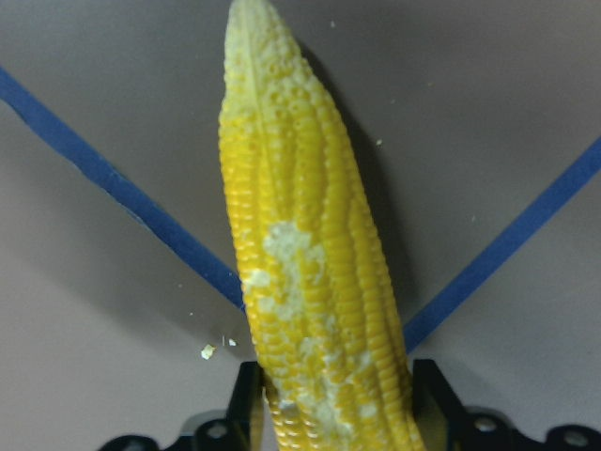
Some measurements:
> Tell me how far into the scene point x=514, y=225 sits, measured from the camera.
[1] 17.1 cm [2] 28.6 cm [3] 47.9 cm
1
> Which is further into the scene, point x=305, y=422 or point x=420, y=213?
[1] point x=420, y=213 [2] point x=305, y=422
1
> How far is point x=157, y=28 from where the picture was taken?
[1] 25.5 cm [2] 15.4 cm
2
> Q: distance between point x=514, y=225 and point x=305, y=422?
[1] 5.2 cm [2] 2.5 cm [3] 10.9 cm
3
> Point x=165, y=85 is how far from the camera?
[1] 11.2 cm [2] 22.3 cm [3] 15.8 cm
3
